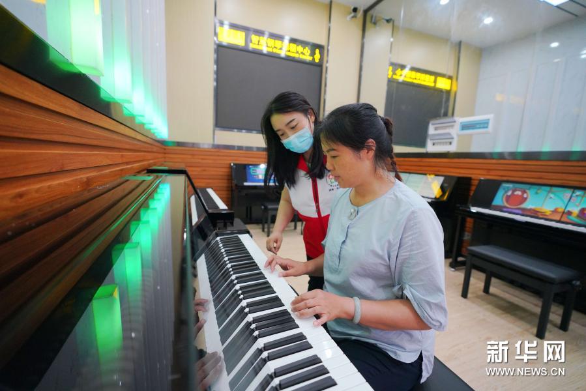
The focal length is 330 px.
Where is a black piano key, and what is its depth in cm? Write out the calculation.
Position in the image: (297, 365)
Opposite edges: (274, 373), (321, 358)
Apparent span = √((321 − 274)² + (373 − 358)²) = 49 px
True span ≈ 9.6 cm
Distance from the camera = focal length × true span ÷ apparent span = 330 × 9.6 ÷ 49 = 64.7 cm
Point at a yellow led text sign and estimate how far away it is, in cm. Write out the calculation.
Position in the image: (269, 43)
Opposite edges: (216, 29), (322, 55)
Apparent span = √((322 − 216)² + (55 − 29)²) = 109 px
True span ≈ 131.0 cm
Distance from the camera = focal length × true span ÷ apparent span = 330 × 131.0 ÷ 109 = 396.6 cm
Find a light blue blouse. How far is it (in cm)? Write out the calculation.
Position in the image: (389, 266)
Opposite edges: (348, 188), (422, 380)
Apparent span = √((422 − 348)² + (380 − 188)²) = 206 px
True span ≈ 55.3 cm
Distance from the camera = focal length × true span ÷ apparent span = 330 × 55.3 ÷ 206 = 88.6 cm
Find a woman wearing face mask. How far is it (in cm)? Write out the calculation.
Position in the image: (298, 172)
Opposite edges: (286, 92), (313, 287)
Apparent span = √((313 − 286)² + (287 − 92)²) = 197 px
True span ≈ 81.5 cm
Distance from the camera = focal length × true span ÷ apparent span = 330 × 81.5 ÷ 197 = 136.5 cm
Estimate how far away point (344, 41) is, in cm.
429.2
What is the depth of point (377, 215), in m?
0.898
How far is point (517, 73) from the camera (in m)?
4.154
